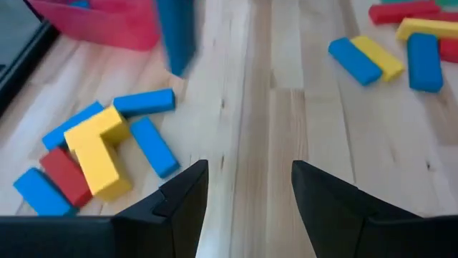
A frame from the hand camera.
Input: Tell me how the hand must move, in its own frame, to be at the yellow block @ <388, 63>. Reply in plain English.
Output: The TCP reaches the yellow block @ <388, 63> after a tool-frame translation of 19.1 cm to the right, 3.7 cm up and 20.9 cm forward.
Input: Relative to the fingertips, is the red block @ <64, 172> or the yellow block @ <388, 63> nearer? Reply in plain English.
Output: I'd say the red block.
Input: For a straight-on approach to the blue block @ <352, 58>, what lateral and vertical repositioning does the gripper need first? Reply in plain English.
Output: That's 14.9 cm to the right and 4.2 cm up.
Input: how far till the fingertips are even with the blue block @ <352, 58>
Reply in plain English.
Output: It's 22.2 cm.
